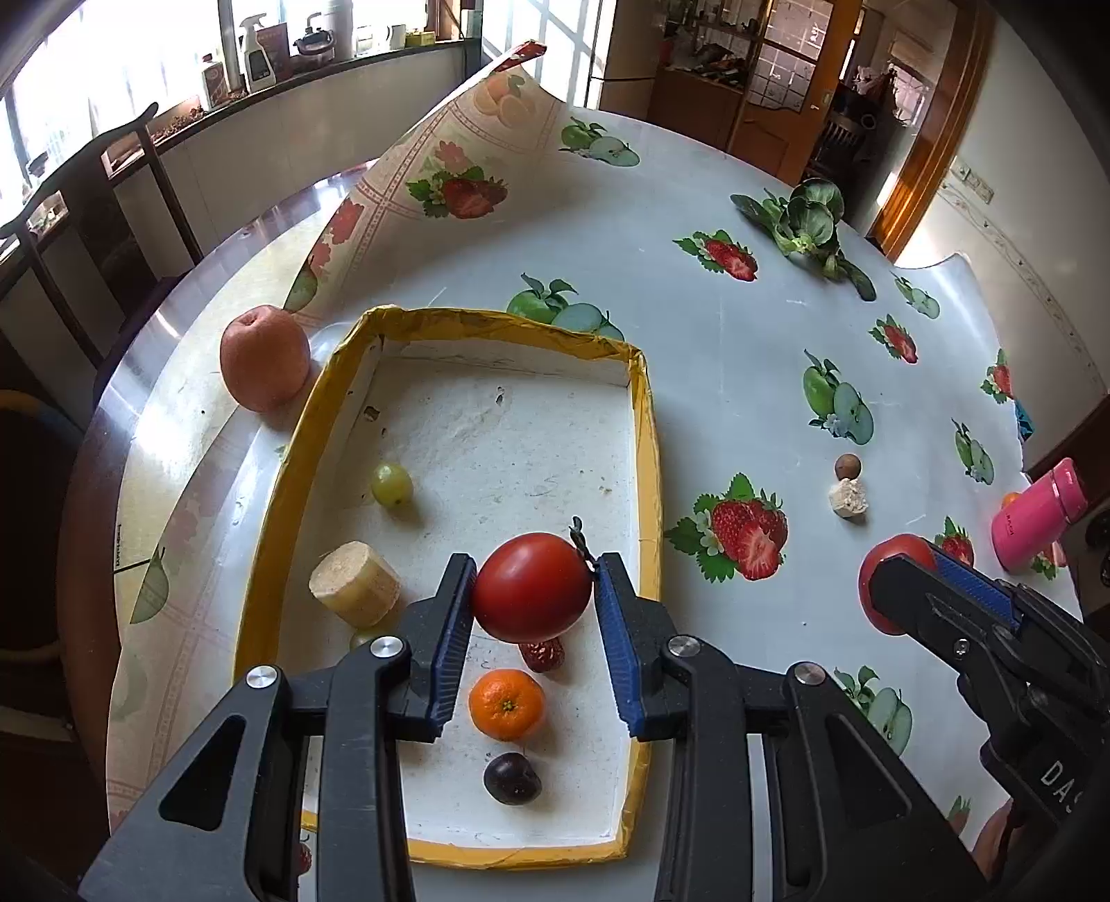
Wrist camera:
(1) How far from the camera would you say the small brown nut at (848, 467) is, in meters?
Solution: 0.265 m
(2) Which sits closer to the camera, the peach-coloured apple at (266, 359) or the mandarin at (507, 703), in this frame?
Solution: the mandarin
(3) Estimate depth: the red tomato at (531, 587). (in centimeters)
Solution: 10.4 cm
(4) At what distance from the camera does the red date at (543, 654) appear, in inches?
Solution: 7.4 in
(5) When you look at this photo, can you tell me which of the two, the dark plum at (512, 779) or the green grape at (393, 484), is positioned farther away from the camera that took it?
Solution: the green grape
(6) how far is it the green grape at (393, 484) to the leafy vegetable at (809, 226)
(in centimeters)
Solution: 51.7 cm
